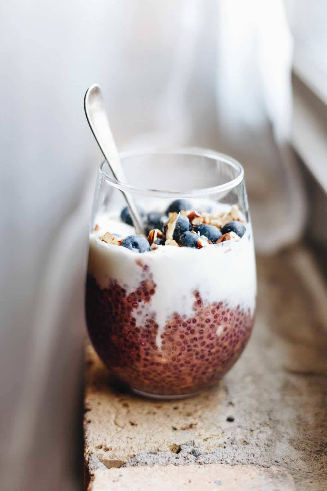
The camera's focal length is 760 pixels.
**What gripper opening do I need for the stemless wine glass at pixel [168, 280]?
A) 5 inches
B) 3 inches**
B

**What distance is the blueberry at pixel [136, 243] from the camera at?
A) 9 inches
B) 15 inches
C) 24 inches
D) 40 inches**
B

**Let me know the length of the stemless wine glass at pixel [168, 280].
A) 10 inches
B) 1 inch
C) 5 inches
D) 2 inches**
C

**Taking depth into account, what's the distance between the stemless wine glass at pixel [168, 280] and the spoon at pixel [107, 144]?
A) 2 inches
B) 3 inches**
B

